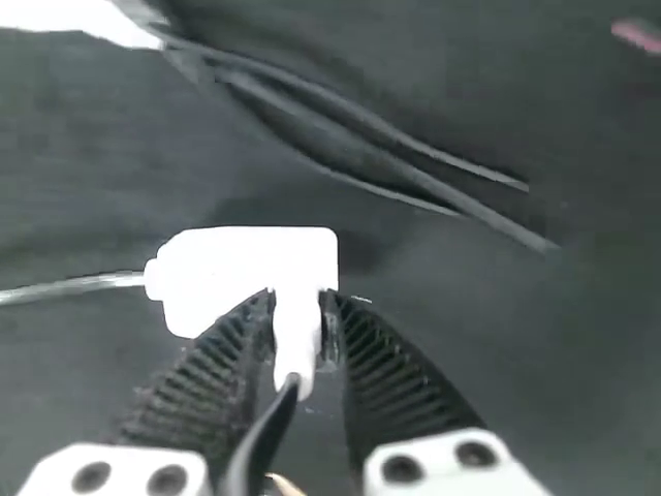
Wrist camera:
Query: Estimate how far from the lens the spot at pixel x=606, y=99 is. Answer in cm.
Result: The camera is 13.0 centimetres from the spot at pixel x=606, y=99.
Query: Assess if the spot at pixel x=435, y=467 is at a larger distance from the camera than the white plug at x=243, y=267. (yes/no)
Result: no
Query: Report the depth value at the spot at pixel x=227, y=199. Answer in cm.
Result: The camera is 14.8 centimetres from the spot at pixel x=227, y=199.
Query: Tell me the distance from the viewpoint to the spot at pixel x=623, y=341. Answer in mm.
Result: The spot at pixel x=623, y=341 sits about 169 millimetres away.
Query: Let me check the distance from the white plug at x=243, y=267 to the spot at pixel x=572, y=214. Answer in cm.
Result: Around 10.3 centimetres, point to point.
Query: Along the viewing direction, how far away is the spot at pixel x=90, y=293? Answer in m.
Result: I'd estimate 0.169 metres.
